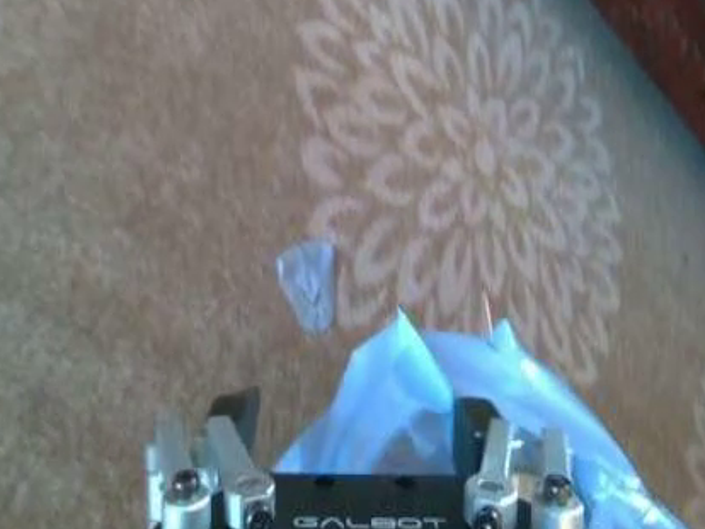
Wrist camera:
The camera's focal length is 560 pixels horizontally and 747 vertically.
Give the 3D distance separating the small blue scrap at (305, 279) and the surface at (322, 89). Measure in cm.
Roughly 13.4 centimetres.
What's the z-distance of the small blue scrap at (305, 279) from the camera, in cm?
Roughly 45.6 centimetres.
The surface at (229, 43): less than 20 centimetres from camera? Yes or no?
No.
